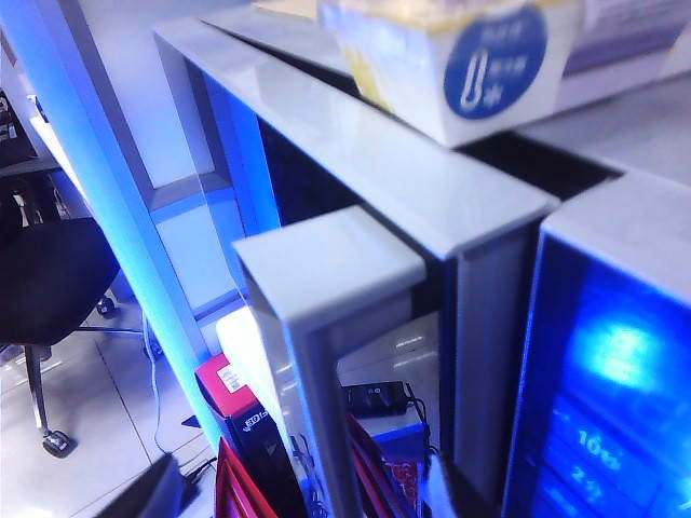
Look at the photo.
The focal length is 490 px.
Projected onto the approach axis, the distance from the fingertips to the vertical handle strip at (325, 325) comes to 0.022 m.
The lateral move that lines the hand up with the vertical handle strip at (325, 325) is 0.003 m right.
In the wrist view, the vertical jog that puts the tool tip in line with the vertical handle strip at (325, 325) is 0.012 m up.
